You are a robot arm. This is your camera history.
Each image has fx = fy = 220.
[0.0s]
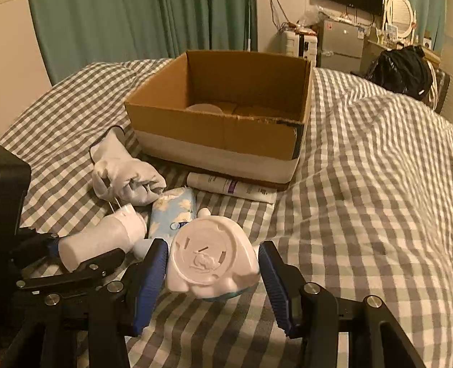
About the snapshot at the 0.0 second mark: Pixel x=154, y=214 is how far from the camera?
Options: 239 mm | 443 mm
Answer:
239 mm
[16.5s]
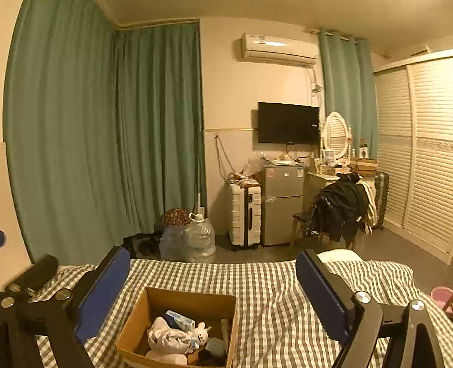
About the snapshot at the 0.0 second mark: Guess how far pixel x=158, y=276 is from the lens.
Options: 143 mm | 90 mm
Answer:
90 mm
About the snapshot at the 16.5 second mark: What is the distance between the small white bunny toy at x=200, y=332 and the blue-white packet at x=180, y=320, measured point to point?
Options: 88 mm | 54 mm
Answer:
54 mm
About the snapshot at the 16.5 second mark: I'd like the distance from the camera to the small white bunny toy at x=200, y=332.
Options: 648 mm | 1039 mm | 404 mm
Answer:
404 mm
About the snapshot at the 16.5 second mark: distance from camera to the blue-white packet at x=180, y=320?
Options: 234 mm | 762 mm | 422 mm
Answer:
422 mm
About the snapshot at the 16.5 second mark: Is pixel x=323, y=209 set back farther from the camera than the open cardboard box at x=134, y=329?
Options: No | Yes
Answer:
Yes
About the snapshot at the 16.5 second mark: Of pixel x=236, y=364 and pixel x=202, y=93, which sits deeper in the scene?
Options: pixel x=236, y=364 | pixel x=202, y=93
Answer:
pixel x=202, y=93
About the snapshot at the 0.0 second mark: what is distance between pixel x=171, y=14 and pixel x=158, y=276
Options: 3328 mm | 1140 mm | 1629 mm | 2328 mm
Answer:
2328 mm
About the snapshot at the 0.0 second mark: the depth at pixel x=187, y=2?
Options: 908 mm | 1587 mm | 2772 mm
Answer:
1587 mm
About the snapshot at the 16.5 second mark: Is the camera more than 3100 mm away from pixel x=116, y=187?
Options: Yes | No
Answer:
No
